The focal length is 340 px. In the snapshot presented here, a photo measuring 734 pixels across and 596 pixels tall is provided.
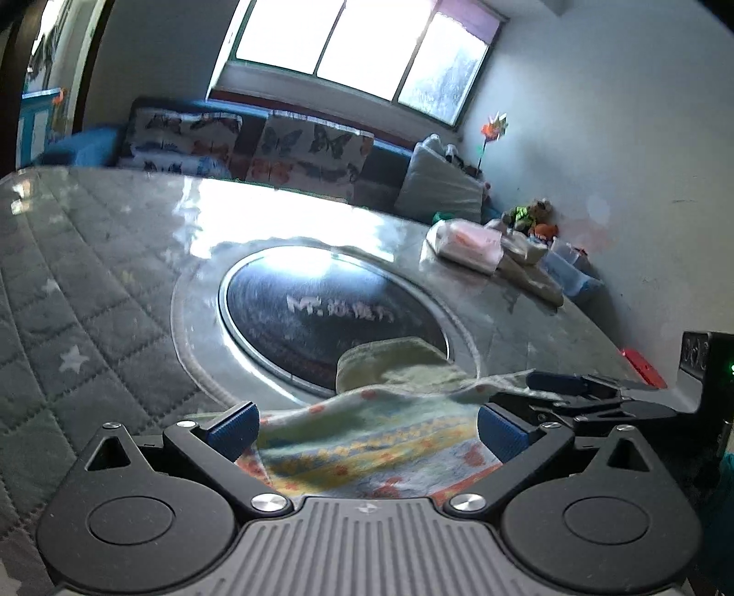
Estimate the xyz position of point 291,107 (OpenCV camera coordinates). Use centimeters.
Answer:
(-50.4, -139.4, 186.7)

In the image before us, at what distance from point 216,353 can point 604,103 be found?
2465 millimetres

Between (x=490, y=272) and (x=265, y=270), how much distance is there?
0.403 meters

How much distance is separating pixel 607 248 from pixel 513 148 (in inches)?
44.03

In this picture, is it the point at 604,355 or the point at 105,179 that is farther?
the point at 604,355

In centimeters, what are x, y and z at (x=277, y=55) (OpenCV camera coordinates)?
(-69.3, -201.4, 192.8)

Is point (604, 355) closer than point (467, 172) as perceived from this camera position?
Yes

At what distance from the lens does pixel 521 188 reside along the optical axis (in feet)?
6.946

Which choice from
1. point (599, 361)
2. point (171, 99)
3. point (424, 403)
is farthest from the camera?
point (171, 99)

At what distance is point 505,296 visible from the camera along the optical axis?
1.769 ft

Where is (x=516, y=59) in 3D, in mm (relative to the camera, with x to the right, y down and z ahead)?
(1248, -2222, 2040)

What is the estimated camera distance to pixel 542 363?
395mm

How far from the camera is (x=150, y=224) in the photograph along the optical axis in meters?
0.331

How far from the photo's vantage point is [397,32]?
2.031 metres

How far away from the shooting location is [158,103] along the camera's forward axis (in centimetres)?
127.1

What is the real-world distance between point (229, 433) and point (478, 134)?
3054 mm

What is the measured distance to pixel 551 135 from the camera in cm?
185.6

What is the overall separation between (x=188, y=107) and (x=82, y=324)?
5.854ft

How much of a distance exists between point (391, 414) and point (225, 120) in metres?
1.776

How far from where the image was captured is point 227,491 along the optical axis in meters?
0.063

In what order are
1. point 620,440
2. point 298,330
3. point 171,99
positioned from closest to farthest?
point 620,440 → point 298,330 → point 171,99

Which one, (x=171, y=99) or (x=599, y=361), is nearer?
(x=599, y=361)

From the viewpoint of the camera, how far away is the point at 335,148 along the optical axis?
1.684 m
